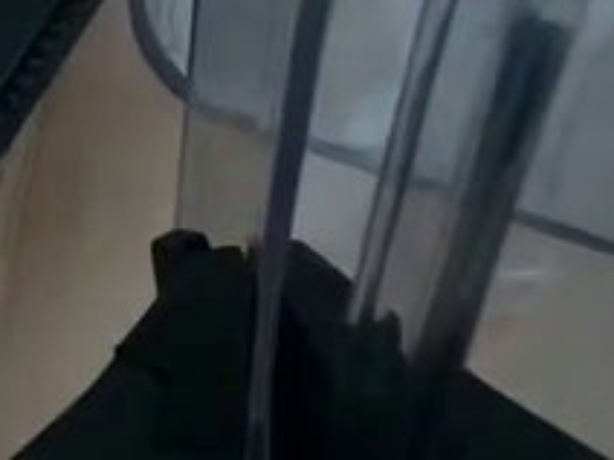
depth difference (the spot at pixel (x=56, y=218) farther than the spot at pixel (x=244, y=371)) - 24 centimeters
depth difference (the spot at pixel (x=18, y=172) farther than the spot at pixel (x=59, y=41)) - 4 centimeters
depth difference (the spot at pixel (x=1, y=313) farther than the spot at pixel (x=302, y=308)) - 23 centimeters
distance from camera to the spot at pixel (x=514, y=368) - 36 centimeters
